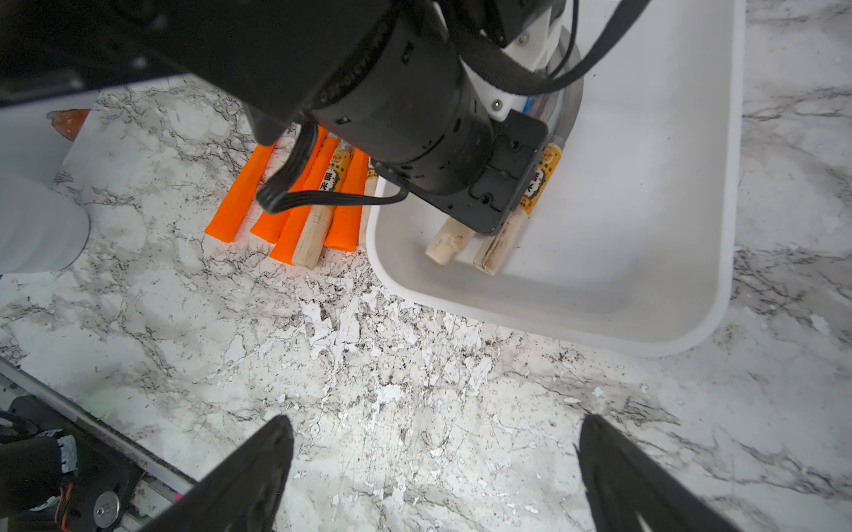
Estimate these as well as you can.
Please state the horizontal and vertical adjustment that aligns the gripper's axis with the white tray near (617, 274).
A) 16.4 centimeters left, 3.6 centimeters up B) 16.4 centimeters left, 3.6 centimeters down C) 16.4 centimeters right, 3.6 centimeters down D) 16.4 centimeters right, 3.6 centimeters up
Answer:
C)
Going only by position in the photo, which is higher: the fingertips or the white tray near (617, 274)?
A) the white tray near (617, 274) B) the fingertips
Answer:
A)
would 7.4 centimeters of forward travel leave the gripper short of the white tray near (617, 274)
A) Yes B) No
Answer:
A)
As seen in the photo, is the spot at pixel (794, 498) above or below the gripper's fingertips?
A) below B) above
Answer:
A)
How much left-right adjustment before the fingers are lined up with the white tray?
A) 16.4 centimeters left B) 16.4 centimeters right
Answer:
B)
